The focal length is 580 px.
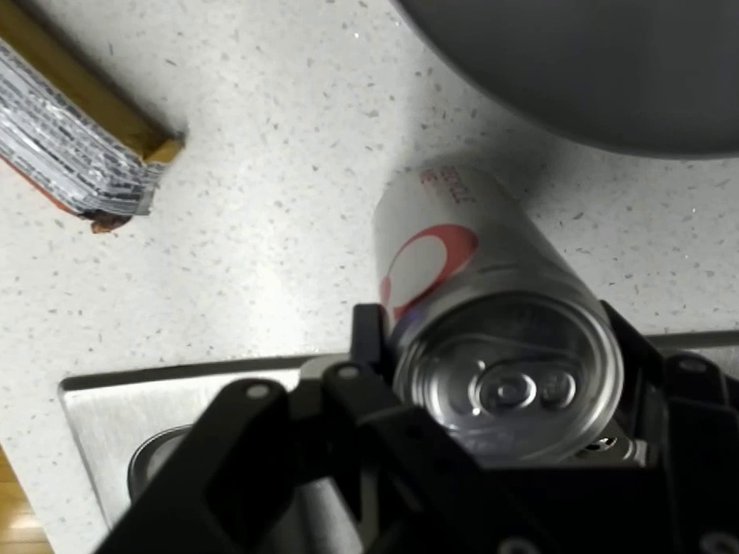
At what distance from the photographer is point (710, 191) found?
222 millimetres

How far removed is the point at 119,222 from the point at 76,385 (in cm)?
10.1

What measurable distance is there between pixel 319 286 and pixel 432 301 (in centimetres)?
12.0

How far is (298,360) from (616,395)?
0.160m

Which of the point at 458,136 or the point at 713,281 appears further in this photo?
the point at 713,281

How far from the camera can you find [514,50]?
19.4 centimetres

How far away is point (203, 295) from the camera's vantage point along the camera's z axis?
10.02 inches

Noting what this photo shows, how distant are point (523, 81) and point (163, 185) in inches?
5.64

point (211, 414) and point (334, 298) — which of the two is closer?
point (211, 414)

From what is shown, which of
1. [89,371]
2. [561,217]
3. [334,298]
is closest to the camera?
[561,217]

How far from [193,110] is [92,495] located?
22.1cm

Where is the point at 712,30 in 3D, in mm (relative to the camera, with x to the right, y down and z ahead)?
(116, -84, 193)

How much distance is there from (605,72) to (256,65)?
0.123 metres

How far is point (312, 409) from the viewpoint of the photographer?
119 mm

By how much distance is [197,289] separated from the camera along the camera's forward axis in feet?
0.830

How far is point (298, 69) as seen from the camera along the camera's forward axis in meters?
0.210

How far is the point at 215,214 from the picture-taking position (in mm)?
237

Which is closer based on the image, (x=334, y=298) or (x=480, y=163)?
(x=480, y=163)

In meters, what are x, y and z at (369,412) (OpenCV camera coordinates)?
(0.000, 0.025, 0.105)

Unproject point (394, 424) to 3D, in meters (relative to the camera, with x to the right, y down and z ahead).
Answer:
(0.004, 0.024, 0.096)

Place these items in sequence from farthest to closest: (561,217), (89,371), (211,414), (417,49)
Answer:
(89,371), (561,217), (417,49), (211,414)

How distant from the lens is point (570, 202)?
22.7 centimetres

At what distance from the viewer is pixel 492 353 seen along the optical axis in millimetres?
136
